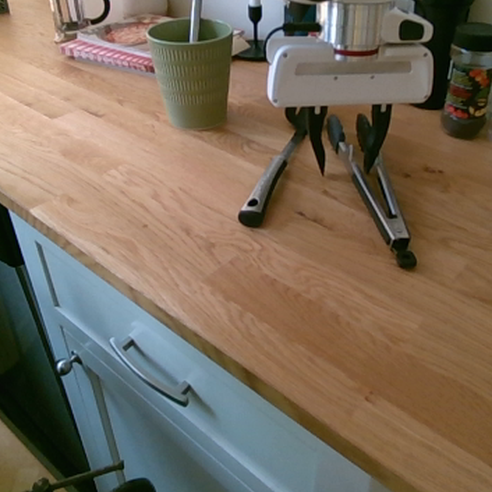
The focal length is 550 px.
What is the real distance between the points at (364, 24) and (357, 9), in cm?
1.8
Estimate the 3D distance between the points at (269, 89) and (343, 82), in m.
0.087
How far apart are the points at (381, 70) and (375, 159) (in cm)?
11.8
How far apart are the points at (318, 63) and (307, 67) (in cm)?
1.4
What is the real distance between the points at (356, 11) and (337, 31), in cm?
2.9
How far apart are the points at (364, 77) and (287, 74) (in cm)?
9.1
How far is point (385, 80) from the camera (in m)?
0.652
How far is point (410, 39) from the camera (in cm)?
61.9
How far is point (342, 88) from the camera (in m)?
0.650
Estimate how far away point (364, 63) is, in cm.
64.3
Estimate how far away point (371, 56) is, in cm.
62.8
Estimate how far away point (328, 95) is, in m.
0.652
